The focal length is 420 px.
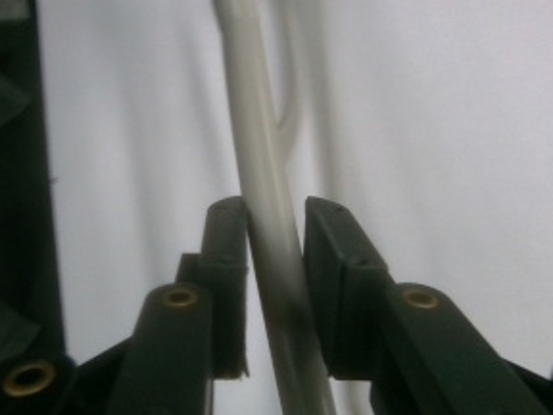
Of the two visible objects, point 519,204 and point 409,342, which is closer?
point 409,342

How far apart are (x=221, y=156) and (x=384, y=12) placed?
144 millimetres

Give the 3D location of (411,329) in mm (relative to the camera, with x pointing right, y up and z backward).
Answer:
(20, -19, -66)

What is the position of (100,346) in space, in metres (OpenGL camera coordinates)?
(-0.084, -0.067, -0.192)

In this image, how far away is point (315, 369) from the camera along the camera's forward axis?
0.298 feet

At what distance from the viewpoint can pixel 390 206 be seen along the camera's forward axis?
234 millimetres

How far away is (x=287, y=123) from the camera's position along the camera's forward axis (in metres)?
0.239

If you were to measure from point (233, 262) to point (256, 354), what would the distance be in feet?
0.456

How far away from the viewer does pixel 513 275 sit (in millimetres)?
234

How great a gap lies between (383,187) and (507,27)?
14.4cm

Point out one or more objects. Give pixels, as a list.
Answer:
- hanger [246, 87]

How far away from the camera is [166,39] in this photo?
24.2 cm

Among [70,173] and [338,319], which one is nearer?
[338,319]

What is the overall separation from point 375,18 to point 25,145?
257 mm

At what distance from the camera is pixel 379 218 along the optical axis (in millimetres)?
231

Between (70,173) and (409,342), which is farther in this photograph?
(70,173)

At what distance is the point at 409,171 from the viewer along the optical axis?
24.2 cm

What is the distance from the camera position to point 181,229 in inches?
8.40
